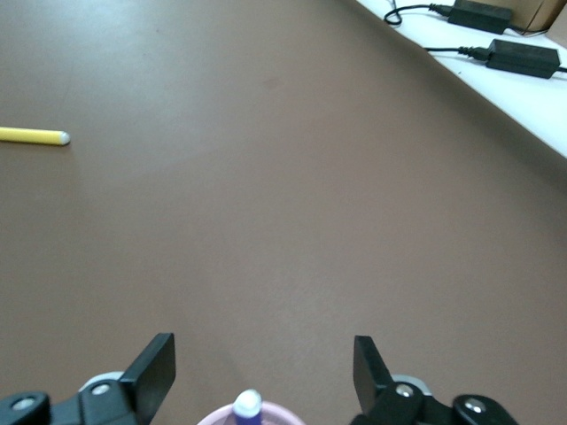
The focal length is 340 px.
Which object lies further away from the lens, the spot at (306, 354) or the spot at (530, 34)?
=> the spot at (530, 34)
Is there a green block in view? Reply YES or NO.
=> NO
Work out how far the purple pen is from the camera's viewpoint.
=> 10.3 in
